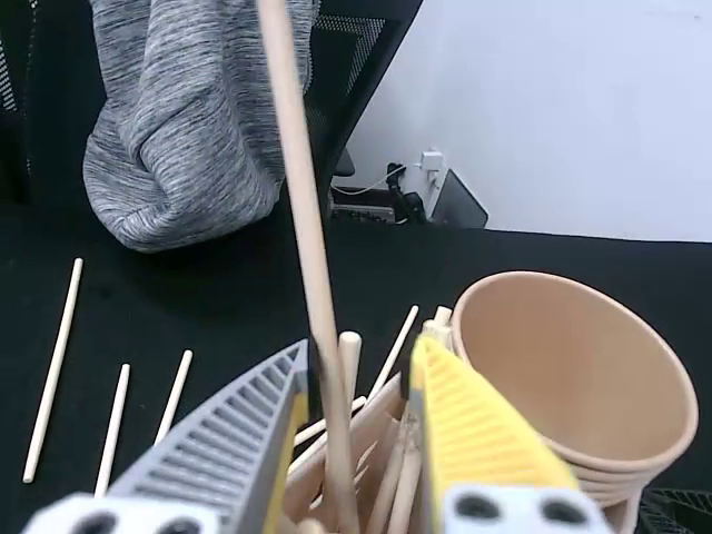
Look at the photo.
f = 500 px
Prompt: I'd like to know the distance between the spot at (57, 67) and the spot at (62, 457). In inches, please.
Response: 12.7 inches

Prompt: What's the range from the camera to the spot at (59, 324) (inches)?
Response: 14.1 inches

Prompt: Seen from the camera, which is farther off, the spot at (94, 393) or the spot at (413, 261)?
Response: The spot at (413, 261)

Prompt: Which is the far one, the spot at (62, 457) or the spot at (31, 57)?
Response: The spot at (31, 57)

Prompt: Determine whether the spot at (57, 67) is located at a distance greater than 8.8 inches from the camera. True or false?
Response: True

